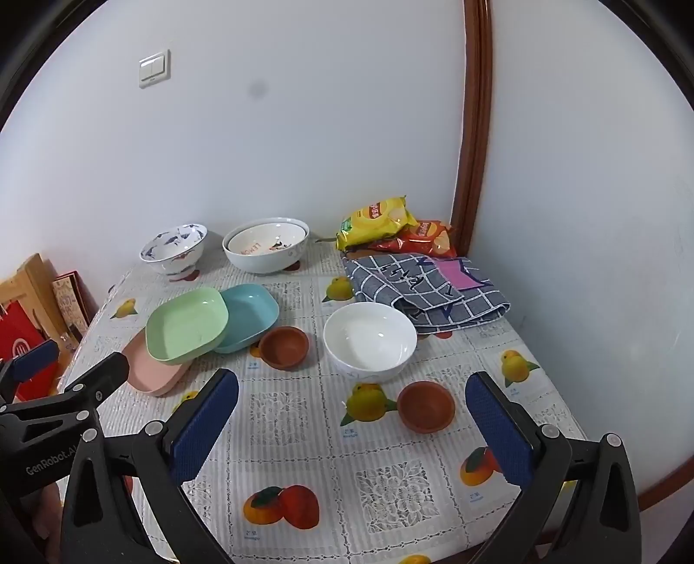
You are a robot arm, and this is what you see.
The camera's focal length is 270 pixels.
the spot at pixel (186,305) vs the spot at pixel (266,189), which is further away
the spot at pixel (266,189)
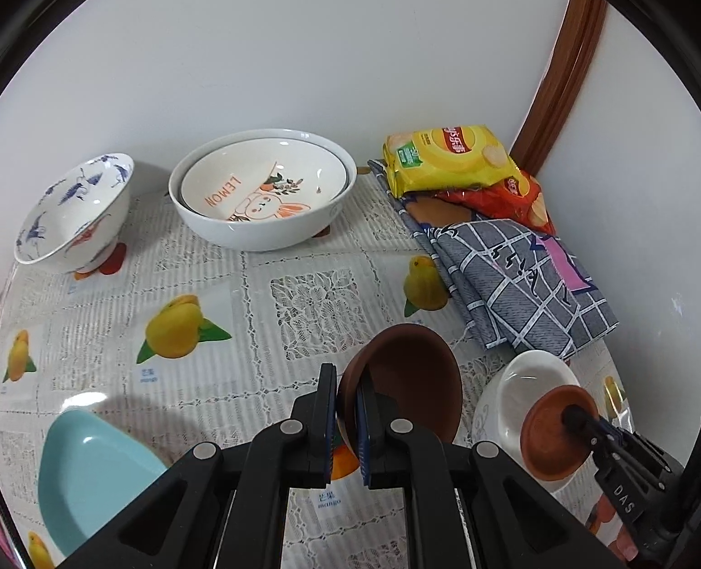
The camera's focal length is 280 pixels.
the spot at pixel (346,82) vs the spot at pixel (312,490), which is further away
the spot at pixel (346,82)
